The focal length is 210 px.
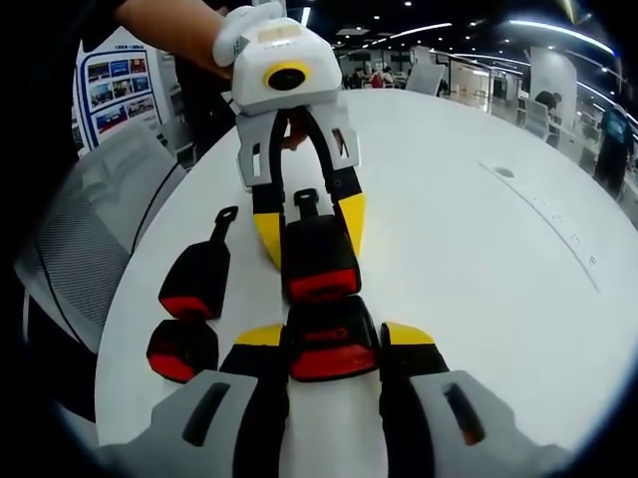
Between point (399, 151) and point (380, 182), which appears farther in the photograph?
point (399, 151)

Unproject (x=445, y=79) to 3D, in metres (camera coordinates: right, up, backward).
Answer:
(3.064, 4.004, -3.625)

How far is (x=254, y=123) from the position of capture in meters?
0.141

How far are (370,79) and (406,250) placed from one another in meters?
5.505

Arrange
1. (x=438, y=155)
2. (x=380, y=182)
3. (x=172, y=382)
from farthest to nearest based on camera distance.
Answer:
(x=438, y=155) > (x=380, y=182) > (x=172, y=382)

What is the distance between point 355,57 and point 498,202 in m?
6.355

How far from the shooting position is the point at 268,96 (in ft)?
0.348

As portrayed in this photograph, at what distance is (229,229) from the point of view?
0.739 ft

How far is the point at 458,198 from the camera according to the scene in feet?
0.713

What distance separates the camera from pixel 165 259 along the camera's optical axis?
0.202 m

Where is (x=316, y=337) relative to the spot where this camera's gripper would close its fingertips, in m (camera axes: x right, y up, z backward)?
(-0.009, 0.009, 0.025)

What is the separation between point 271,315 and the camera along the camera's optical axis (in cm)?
14.2

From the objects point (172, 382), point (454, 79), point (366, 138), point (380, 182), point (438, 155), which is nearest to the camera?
point (172, 382)

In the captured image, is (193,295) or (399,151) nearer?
(193,295)

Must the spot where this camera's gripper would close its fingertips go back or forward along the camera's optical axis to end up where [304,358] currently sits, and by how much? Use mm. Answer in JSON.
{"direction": "back", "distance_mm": 31}

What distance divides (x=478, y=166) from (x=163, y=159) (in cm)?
65.1

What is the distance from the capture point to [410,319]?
12.6cm

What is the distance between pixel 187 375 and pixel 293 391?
0.066 m

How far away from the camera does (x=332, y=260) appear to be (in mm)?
132

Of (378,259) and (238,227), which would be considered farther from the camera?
(238,227)

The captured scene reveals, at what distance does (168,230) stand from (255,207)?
0.646ft

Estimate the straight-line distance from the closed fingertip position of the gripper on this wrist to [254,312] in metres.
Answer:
0.060

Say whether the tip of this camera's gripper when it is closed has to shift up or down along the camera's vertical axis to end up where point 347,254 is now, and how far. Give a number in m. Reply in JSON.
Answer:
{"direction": "up", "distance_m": 0.050}

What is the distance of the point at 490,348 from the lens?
9.4 cm

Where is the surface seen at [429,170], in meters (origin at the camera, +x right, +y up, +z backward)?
(0.152, 0.095, -0.273)

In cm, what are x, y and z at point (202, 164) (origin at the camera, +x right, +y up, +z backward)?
(-30.7, 17.8, -44.6)

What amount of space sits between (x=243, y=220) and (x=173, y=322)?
0.477 feet
